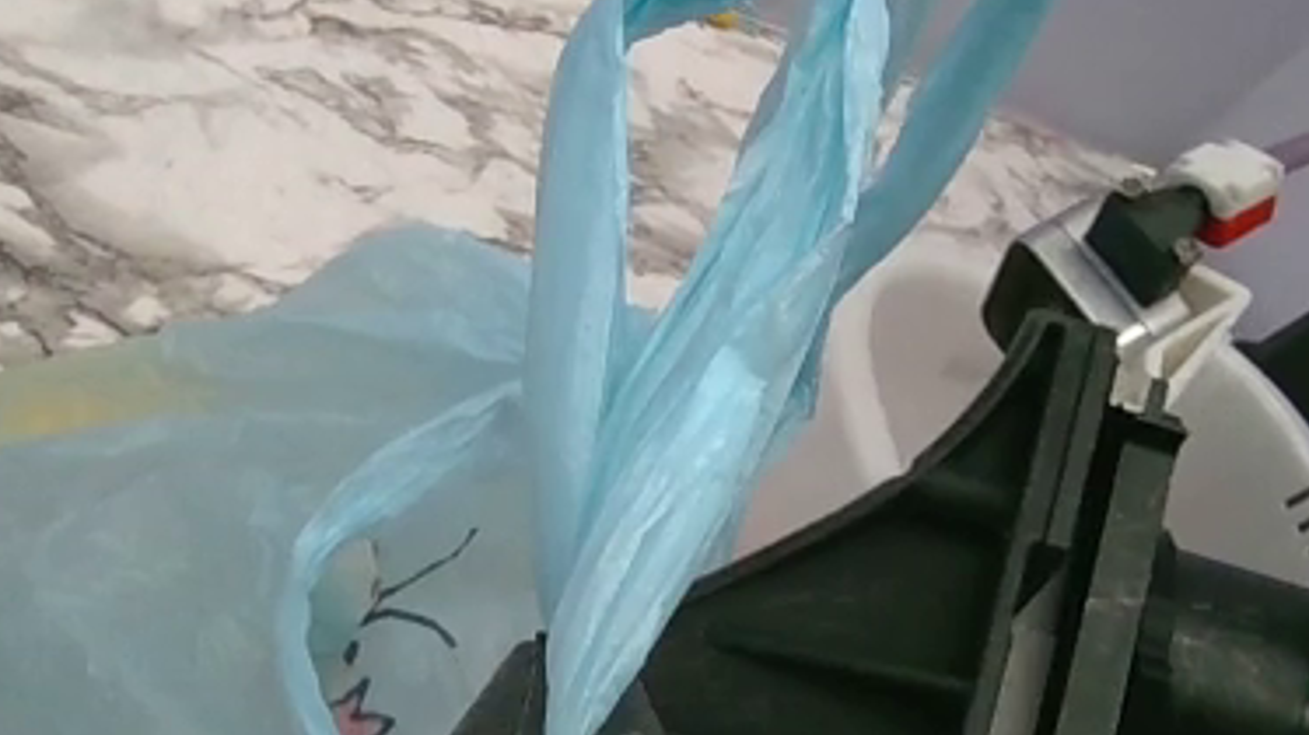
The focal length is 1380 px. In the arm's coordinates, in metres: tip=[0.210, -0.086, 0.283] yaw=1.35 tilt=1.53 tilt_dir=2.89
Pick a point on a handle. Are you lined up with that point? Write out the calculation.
Handle: at (614, 544)
Going straight down, the gripper lands at: (570, 679)
Offset right in the image ≈ -0.010 m, after correcting for the viewing angle (in raw pixels, the point is right of the landing spot)
Offset up in the image ≈ -0.001 m
Image right, in the arm's axes = (cos(yaw), sin(yaw)) = (cos(1.35), sin(1.35)) = (0.219, 0.976)
Image up, in the arm's axes = (-sin(yaw), cos(yaw)) = (-0.976, 0.219)
Move = offset right · image right + offset up · image up = -0.010 · (0.219, 0.976) + (-0.001) · (-0.976, 0.219) = (-0.001, -0.010) m
Goal = tip + move = (0.210, -0.086) + (-0.001, -0.010) = (0.209, -0.096) m
Distance to move = √((-0.001)² + (-0.010)²) = 0.010 m
Lined up (within 0.02 m)? 0.010 < 0.02, so yes
